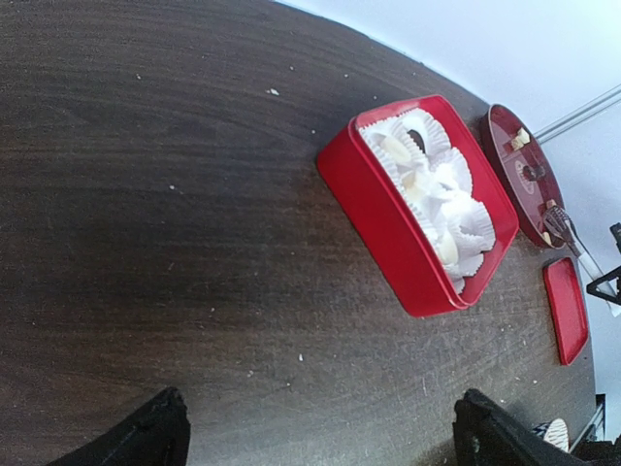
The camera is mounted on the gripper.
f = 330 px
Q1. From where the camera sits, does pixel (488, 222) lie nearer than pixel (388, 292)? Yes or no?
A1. no

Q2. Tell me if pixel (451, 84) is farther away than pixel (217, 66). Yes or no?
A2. yes

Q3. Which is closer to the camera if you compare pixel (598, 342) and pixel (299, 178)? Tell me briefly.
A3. Pixel (299, 178) sits closer.

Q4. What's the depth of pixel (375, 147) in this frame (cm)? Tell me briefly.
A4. 29.1 cm.

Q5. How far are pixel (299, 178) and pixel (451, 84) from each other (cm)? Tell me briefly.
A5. It comes to 40.9 cm.

